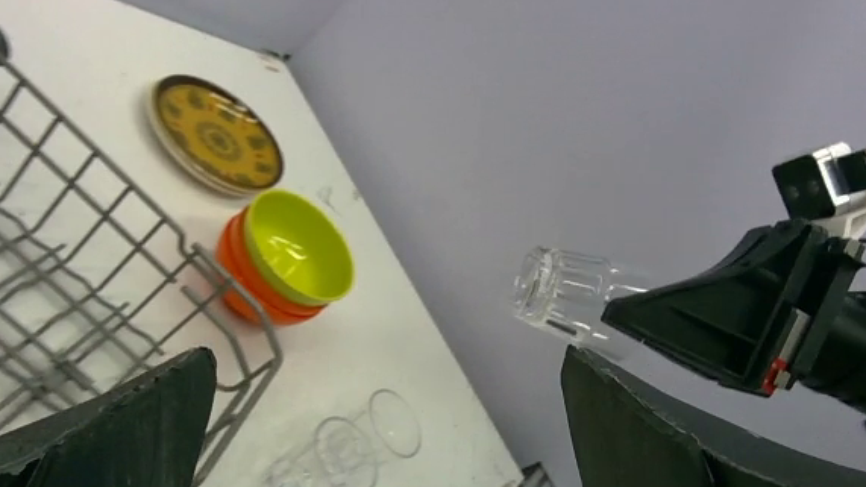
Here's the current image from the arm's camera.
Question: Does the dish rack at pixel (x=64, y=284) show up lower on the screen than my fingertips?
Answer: no

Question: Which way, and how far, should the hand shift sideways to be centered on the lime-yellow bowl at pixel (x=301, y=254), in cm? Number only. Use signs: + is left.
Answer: 9.8

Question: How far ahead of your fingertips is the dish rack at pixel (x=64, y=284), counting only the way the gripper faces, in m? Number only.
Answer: 0.203

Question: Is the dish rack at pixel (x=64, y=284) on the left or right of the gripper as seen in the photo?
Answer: left

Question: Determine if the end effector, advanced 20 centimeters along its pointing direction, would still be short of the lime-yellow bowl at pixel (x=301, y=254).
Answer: yes

